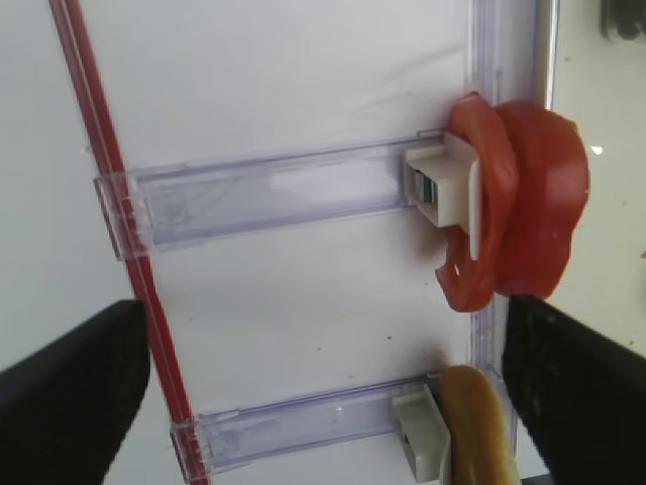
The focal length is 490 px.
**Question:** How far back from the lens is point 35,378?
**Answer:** Estimated at 0.081 m.

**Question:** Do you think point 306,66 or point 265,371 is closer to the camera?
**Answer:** I'd say point 306,66.

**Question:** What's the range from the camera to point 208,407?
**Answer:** The camera is 0.268 m from point 208,407.

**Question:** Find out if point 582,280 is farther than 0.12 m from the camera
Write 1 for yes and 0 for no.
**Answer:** 1

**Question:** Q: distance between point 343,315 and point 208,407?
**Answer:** That's roughly 0.090 m.

